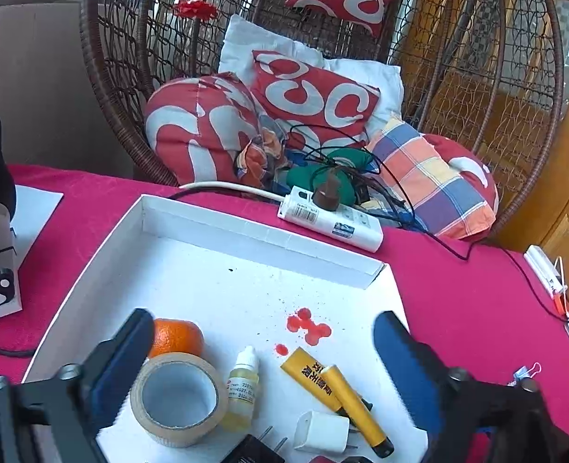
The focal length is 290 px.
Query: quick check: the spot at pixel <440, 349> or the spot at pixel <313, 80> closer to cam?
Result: The spot at pixel <440, 349>.
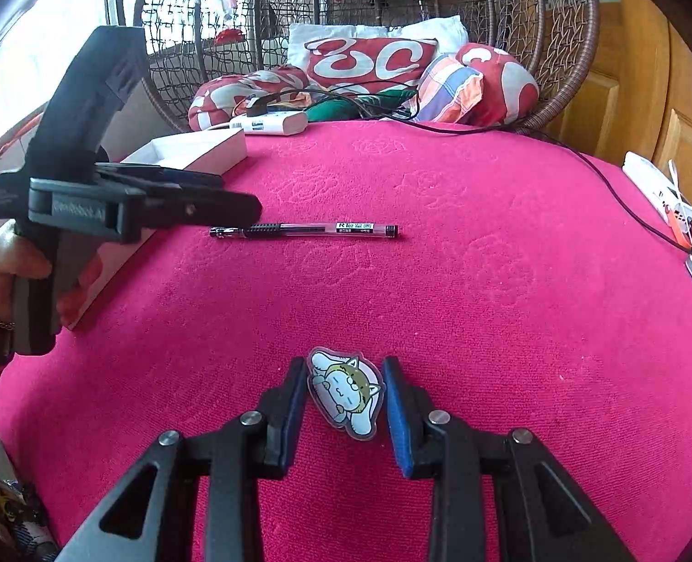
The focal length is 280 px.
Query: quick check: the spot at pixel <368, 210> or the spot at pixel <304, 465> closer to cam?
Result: The spot at pixel <304, 465>.
